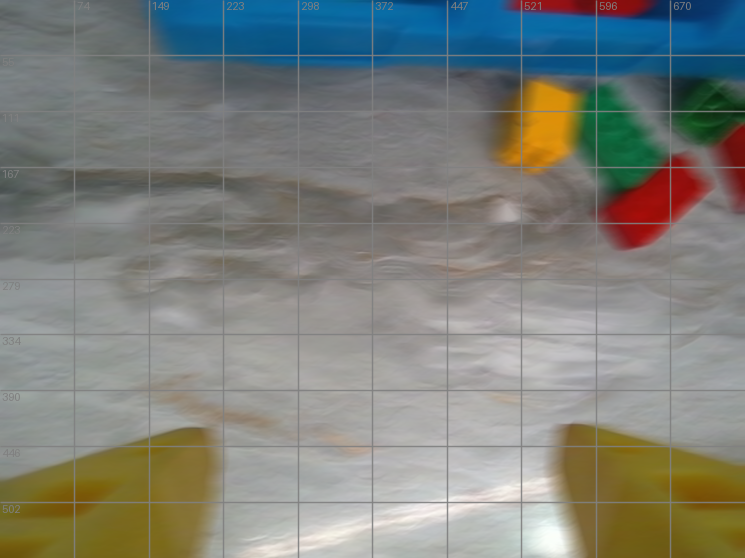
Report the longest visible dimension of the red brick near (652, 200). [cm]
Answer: 6.7 cm
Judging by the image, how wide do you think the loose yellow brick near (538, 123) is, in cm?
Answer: 4.4 cm
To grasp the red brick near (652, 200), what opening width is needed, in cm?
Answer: 3.1 cm
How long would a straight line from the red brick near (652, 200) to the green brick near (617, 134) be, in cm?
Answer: 4.7 cm
